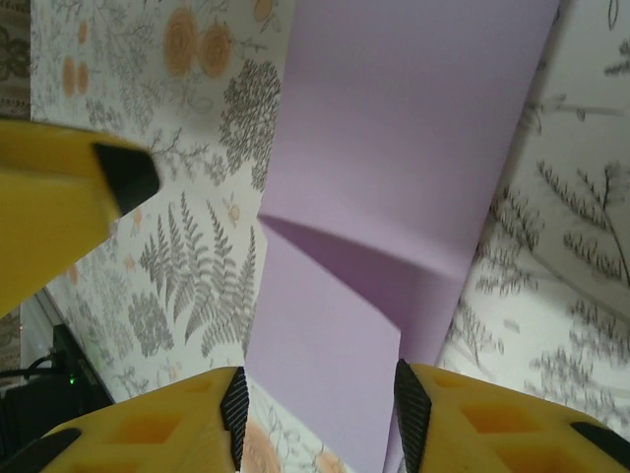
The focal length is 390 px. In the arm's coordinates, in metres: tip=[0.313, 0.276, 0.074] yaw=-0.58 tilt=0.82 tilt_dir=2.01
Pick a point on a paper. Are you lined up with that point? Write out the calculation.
Paper: at (404, 96)
Where the gripper would land if lowered vertically: (433, 327)
Gap right in the image ≈ -0.009 m
Gap up in the image ≈ 0.084 m
Image right, in the arm's axes = (cos(yaw), sin(yaw)) = (cos(-0.58), sin(-0.58)) = (0.836, -0.548)
Image up, in the arm's axes = (-sin(yaw), cos(yaw)) = (0.548, 0.836)
Move = gap right × image right + gap up × image up = -0.009 × (0.836, -0.548) + 0.084 × (0.548, 0.836) = (0.039, 0.075) m
Goal = tip + move = (0.313, 0.276) + (0.039, 0.075) = (0.352, 0.351) m
Distance to move = √(0.039² + 0.075²) = 0.085 m
Lined up (within 0.02 m)? 0.085 ≥ 0.02, so no
